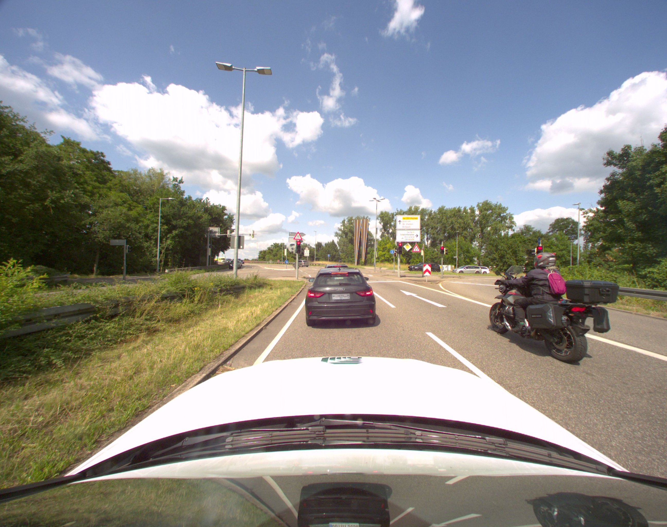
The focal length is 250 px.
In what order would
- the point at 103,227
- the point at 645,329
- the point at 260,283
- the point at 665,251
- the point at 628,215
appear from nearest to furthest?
the point at 645,329 < the point at 260,283 < the point at 665,251 < the point at 628,215 < the point at 103,227

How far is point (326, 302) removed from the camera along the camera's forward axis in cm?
578

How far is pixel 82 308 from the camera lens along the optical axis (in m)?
4.03

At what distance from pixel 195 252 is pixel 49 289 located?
44.0 m

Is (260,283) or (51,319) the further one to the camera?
(260,283)

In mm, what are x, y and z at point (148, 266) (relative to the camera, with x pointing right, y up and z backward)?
(-22042, -527, -28993)

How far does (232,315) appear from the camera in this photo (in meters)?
6.51

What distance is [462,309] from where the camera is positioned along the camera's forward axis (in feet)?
26.3

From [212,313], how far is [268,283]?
8.44 m

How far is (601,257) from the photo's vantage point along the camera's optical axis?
242 feet

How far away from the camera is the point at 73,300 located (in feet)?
12.7

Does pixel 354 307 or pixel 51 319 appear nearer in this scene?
pixel 51 319

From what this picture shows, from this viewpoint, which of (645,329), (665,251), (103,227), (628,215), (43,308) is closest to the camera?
(43,308)

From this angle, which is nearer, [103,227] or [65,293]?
[65,293]

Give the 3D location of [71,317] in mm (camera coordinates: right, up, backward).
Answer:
(-4068, -844, -3814)

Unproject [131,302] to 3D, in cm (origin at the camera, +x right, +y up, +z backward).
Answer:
(-398, -77, -479)

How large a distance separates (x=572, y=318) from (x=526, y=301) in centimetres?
62

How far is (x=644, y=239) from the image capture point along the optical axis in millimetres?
17140

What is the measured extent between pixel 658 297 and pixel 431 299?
6842 mm

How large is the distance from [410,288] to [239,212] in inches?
384

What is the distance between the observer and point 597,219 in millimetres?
31197

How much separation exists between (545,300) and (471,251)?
8532cm

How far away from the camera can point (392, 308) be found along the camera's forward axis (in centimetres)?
821
